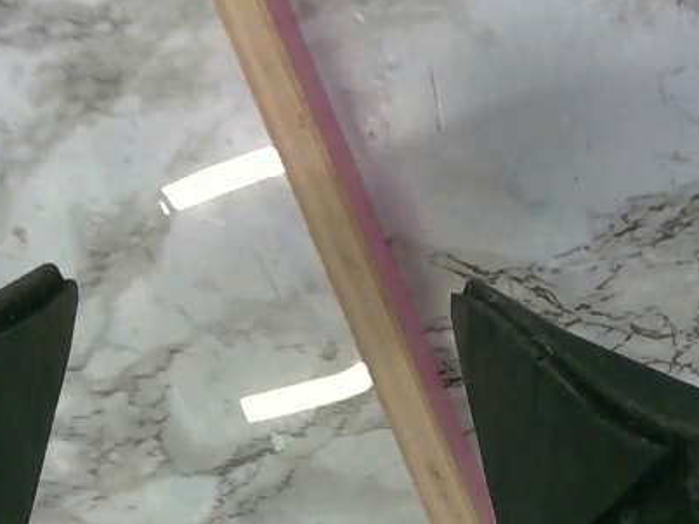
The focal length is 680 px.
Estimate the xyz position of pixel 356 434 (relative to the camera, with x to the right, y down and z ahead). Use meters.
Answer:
(0.002, 0.061, 0.247)

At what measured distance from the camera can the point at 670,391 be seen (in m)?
0.090

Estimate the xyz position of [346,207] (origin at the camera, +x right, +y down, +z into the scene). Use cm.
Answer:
(-0.1, -1.7, 21.2)

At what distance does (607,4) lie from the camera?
187 mm

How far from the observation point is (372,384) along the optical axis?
23.8 cm

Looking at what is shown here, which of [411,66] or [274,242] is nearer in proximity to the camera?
[411,66]

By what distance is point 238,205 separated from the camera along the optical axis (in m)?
0.236

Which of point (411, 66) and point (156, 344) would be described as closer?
point (411, 66)

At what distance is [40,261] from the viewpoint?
0.881 ft

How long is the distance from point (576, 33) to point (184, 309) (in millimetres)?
162

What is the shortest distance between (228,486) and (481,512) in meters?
0.098

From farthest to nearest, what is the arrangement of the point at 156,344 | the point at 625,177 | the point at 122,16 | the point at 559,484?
the point at 156,344, the point at 122,16, the point at 625,177, the point at 559,484

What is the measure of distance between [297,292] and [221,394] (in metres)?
0.055

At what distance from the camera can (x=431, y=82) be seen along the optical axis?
206 millimetres

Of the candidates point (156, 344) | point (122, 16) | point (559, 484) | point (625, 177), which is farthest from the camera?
point (156, 344)

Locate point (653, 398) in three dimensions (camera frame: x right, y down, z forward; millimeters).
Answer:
(36, 16, 87)

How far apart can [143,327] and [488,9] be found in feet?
0.555

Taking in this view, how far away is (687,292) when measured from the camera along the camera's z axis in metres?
0.202

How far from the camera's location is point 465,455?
0.233 m

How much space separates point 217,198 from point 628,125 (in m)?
0.132

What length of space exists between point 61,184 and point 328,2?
0.418 feet

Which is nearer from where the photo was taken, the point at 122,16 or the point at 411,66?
the point at 411,66

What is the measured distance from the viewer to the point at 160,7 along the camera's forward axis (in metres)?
0.224
